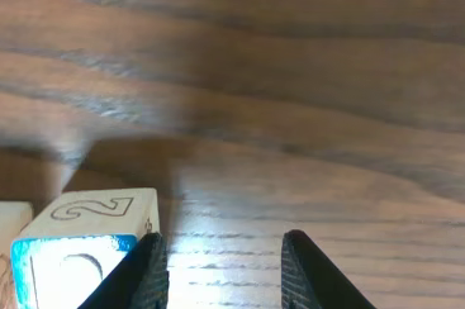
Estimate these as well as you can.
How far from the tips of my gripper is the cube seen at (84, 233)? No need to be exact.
About 3 centimetres.
